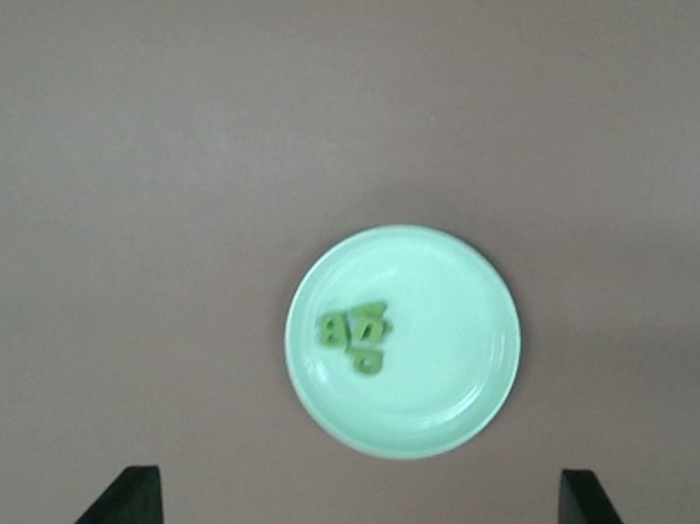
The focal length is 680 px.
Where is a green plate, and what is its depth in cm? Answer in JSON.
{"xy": [450, 342], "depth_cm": 59.1}
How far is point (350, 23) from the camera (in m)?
0.578
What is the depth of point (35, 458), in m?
0.633
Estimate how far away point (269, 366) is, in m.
0.609
